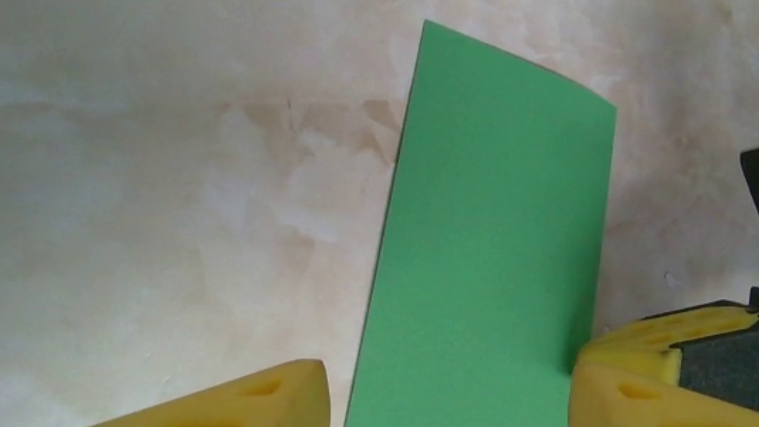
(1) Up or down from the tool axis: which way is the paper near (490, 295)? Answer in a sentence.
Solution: Move down.
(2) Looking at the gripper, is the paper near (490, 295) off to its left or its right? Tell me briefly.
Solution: Right!
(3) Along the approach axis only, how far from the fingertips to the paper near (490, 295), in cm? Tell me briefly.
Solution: Still 9.4 cm.
